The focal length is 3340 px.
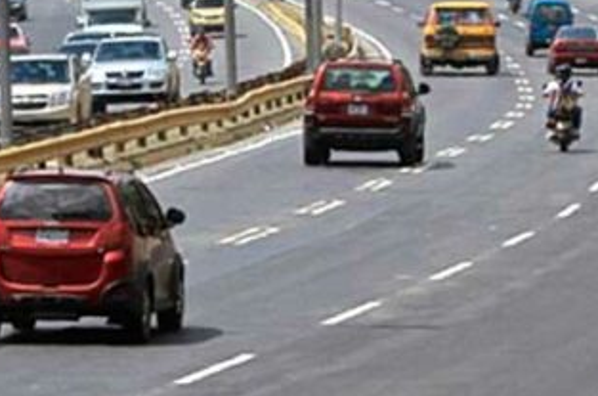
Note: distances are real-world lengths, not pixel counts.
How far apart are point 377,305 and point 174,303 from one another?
10.4ft

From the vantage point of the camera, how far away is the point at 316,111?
52879 millimetres

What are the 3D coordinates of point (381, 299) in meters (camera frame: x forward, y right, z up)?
(32.73, 0.81, -0.99)

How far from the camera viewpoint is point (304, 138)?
5339 cm

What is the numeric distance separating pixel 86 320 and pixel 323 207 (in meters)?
15.3

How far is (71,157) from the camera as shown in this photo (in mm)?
49218

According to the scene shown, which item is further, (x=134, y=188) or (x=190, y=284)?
(x=190, y=284)

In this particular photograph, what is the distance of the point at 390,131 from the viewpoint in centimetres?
5294

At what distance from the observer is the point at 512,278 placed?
34992 mm

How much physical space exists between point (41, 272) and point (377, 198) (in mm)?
19401

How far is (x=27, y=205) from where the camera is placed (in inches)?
1095

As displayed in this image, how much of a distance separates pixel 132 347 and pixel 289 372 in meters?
2.37

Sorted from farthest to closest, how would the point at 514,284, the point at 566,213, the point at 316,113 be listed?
the point at 316,113 → the point at 566,213 → the point at 514,284

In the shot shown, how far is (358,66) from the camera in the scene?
5288 centimetres

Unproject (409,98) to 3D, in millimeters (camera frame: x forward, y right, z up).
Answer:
(53454, 1775, 1592)

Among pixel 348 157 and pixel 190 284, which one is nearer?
pixel 190 284

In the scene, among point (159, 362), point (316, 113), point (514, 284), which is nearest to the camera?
point (159, 362)

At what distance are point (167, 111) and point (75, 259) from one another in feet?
95.4

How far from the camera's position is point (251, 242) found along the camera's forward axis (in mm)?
39735

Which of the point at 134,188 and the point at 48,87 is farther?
the point at 48,87

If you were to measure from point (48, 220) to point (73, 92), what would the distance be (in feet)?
112

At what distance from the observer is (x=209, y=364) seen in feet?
88.0

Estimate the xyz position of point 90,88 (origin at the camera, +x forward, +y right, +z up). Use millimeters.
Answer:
(65198, -4058, 2124)
